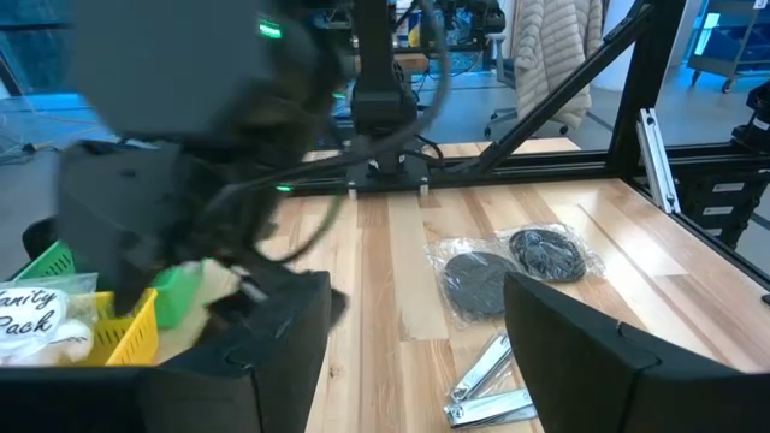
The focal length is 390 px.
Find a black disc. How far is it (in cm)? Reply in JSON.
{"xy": [546, 254], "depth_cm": 41.9}
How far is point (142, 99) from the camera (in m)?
0.121
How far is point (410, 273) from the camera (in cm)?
42.6
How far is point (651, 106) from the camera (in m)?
0.538
